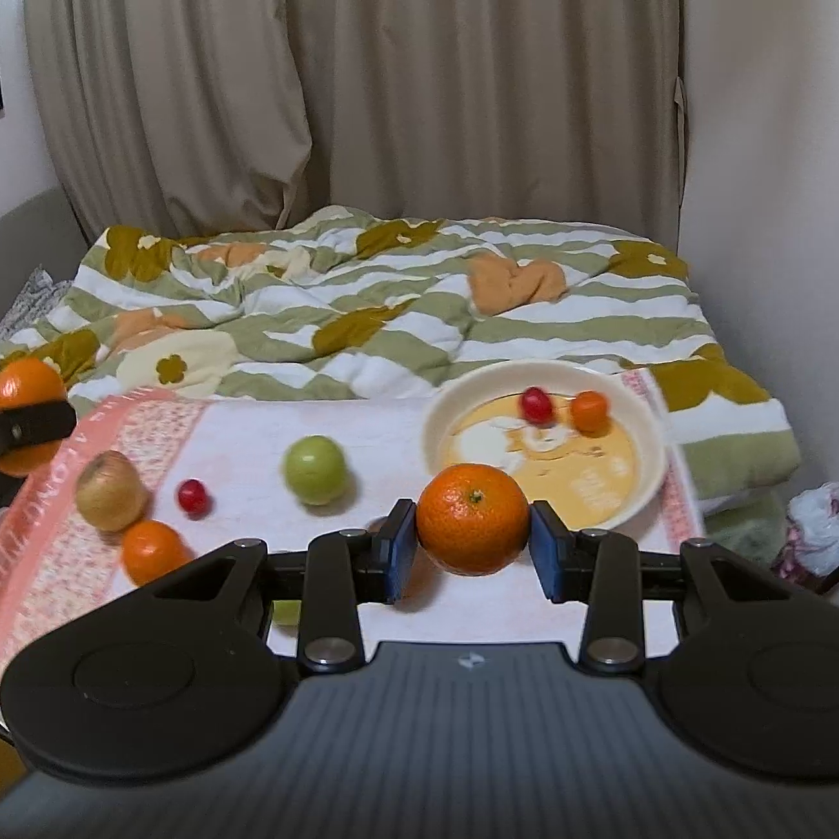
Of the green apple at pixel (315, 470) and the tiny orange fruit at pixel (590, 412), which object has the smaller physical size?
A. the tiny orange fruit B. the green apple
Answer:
A
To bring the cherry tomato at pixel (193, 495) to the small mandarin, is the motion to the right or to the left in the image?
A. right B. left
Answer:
A
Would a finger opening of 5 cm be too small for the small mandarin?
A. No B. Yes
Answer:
A
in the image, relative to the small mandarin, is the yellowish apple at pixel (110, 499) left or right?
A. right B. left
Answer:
B
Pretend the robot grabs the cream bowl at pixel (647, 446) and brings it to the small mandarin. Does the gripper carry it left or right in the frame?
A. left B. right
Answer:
A
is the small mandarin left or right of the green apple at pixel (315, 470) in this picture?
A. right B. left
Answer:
A
